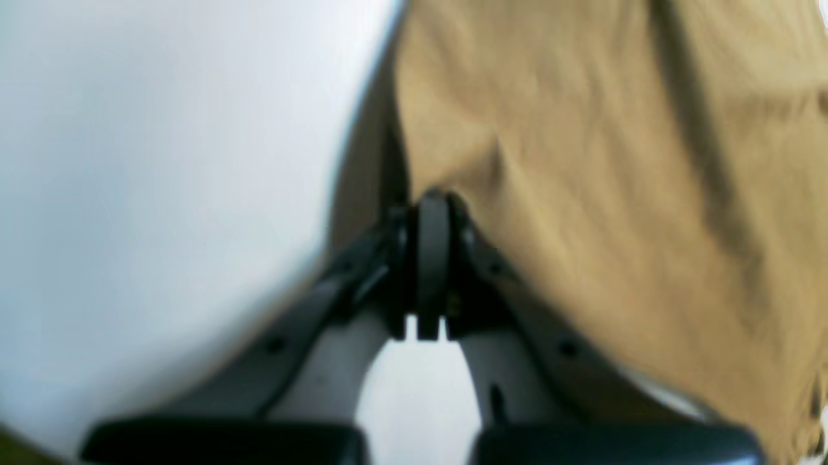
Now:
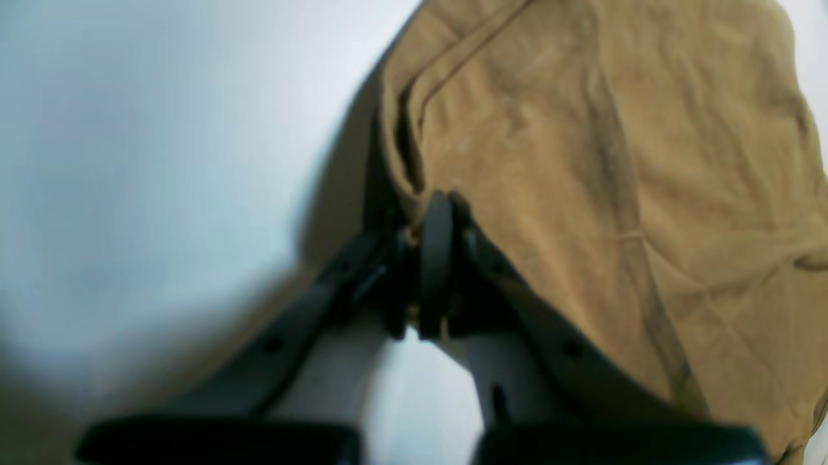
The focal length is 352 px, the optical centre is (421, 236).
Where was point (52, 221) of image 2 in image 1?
out of view
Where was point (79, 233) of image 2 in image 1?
out of view
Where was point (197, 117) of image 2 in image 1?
out of view
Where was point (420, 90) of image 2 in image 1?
out of view
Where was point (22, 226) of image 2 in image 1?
out of view
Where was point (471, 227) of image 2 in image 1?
on the gripper
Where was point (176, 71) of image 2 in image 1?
out of view
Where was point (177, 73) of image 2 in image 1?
out of view
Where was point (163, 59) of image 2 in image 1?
out of view
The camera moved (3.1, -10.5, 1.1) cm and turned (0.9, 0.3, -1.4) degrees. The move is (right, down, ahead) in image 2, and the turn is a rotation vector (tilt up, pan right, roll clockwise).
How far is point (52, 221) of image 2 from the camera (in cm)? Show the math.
Same point in image 1: out of view, so can't triangulate
Estimated depth ≈ 8.9 cm
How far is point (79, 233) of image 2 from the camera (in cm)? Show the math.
Same point in image 1: out of view, so can't triangulate
Estimated depth ≈ 9.1 cm
